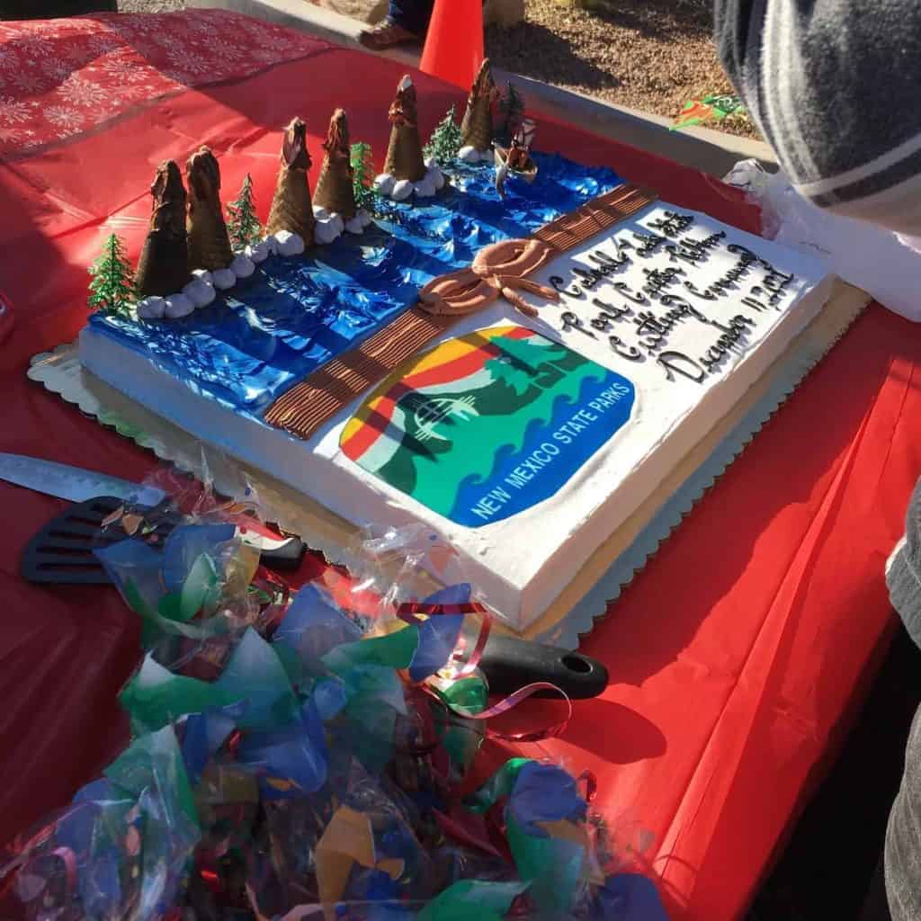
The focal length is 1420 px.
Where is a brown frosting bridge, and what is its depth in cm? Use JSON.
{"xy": [448, 309], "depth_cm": 130.0}
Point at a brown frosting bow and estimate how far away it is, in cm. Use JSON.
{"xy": [491, 280], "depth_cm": 134.2}
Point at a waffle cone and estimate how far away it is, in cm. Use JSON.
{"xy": [292, 205], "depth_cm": 134.3}
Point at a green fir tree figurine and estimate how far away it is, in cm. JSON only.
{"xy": [111, 279], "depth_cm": 124.3}
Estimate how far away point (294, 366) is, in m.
1.21
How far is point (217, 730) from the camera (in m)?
0.89
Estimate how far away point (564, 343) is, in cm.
129.5
